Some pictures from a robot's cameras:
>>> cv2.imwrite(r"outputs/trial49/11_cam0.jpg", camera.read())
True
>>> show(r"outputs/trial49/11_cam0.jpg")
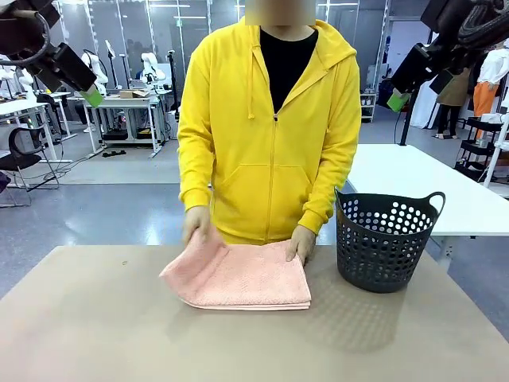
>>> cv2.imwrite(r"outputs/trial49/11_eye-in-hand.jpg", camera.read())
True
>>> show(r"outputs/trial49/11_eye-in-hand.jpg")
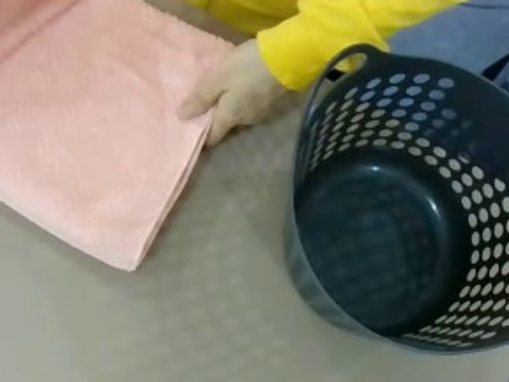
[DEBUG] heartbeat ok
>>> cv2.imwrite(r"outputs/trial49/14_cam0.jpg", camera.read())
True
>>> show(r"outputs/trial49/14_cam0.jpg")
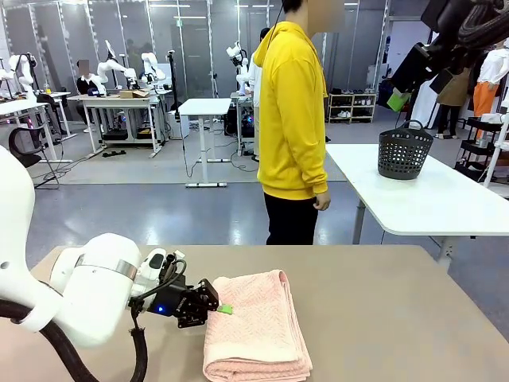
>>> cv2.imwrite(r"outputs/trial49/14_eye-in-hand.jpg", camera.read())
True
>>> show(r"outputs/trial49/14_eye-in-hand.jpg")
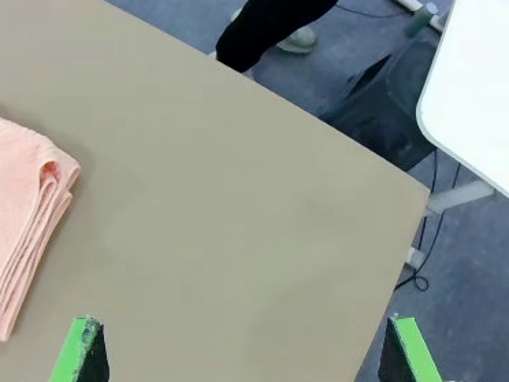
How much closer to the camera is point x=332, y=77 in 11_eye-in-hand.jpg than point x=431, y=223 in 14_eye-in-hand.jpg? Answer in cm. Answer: 111.7
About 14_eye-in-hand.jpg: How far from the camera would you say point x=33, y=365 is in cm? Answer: 56.2
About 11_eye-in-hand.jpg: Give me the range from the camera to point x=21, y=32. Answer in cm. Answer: 65.3
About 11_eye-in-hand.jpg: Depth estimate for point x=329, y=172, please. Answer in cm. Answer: 68.0
